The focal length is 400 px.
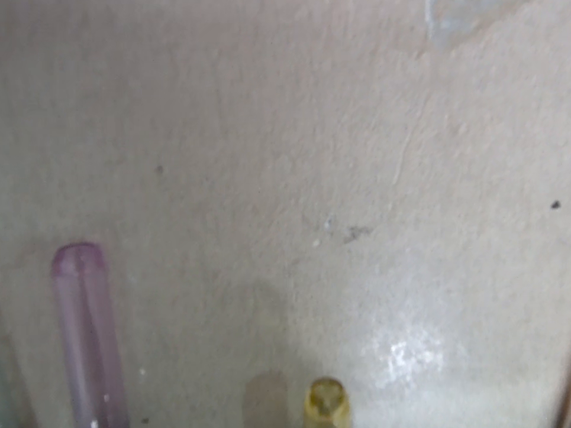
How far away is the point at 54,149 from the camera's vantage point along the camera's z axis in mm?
81

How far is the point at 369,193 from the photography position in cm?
8.5

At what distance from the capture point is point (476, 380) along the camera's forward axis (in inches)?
3.69

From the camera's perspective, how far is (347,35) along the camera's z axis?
0.263ft

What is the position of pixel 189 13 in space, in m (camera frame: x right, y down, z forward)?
(-0.017, -0.035, 0.078)

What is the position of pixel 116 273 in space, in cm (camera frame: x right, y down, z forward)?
(-3.4, 1.2, 8.5)

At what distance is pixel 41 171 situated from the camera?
8.1cm

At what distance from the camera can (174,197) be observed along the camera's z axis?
0.274 ft

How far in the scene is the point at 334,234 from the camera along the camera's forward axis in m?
0.086

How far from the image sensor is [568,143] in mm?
86

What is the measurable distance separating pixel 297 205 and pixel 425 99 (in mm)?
34

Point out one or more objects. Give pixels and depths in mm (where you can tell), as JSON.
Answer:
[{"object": "yellow cap", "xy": [326, 407]}, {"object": "table", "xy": [335, 105], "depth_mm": 82}]

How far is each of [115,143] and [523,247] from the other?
3.62 inches

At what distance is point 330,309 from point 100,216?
51 mm

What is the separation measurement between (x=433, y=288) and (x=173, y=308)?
0.058 meters
